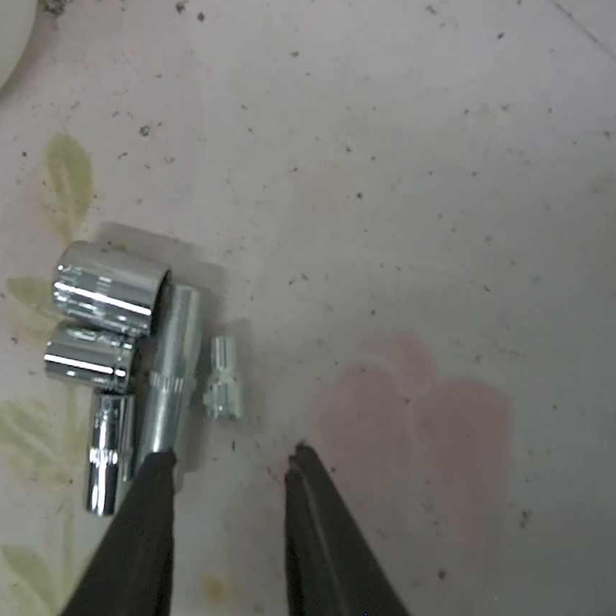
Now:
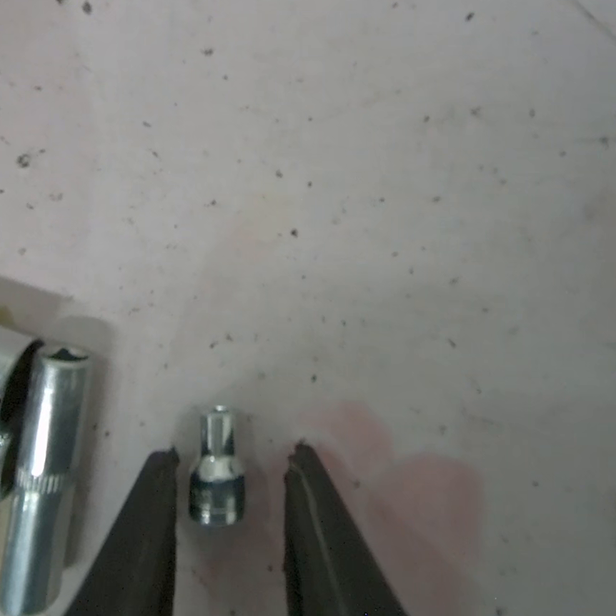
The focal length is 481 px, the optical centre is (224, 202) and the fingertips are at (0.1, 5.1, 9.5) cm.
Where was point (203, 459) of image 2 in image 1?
[281, 375]
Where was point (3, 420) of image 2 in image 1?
[151, 328]
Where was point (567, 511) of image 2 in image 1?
[580, 430]
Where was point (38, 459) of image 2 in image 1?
[168, 364]
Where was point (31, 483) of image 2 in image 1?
[162, 384]
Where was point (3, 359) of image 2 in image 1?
[151, 282]
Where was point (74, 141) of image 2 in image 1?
[186, 117]
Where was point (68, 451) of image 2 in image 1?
[189, 360]
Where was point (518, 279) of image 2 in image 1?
[539, 238]
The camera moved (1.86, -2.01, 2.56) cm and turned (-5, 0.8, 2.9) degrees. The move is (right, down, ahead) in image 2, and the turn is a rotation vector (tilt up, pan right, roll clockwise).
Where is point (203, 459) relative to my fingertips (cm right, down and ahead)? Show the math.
Same point in image 1: (281, 375)
Lens distortion: small
With the camera's turn undone = (281, 375) rotated by (5, -0.8, -2.9) degrees = (280, 326)
Parallax in y = 326 - 459 = -133 px
Pixels from centre = 326 - 202 = 124 px
Depth = (focal length * move down - pixels from centre * move ahead) / parallax = (481 * (-2.01) - 124 * 2.56) / (-133) = (-966.81 - 317.44) / (-133) = -1284.25 / (-133) = 9.7 cm
Right of the camera ~ -0.4 cm
Down from the camera ~ 4.8 cm
From the fingertips = (right, down, depth) - fingertips = (-0.4, 4.8, 9.7) - (0.1, 5.1, 9.5) = (-0.5, -0.3, 0.2) cm
Between the fingers? yes
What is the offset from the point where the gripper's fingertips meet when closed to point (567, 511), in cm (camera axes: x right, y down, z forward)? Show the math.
Same point in image 1: (580, 430)
Lens distortion: small
With the camera's turn undone = (580, 430) rotated by (5, -0.8, -2.9) degrees = (567, 362)
Parallax in y = 362 - 511 = -149 px
Pixels from centre = 362 - 202 = 160 px
Depth = (focal length * move down - pixels from centre * move ahead) / parallax = (481 * (-2.01) - 160 * 2.56) / (-149) = (-966.81 - 409.6) / (-149) = -1376.41 / (-149) = 9.2 cm
Right of the camera ~ 6.6 cm
Down from the camera ~ 5.6 cm
From the fingertips = (right, down, depth) - fingertips = (6.6, 5.6, 9.2) - (0.1, 5.1, 9.5) = (6.5, 0.5, -0.3) cm
Between the fingers? no
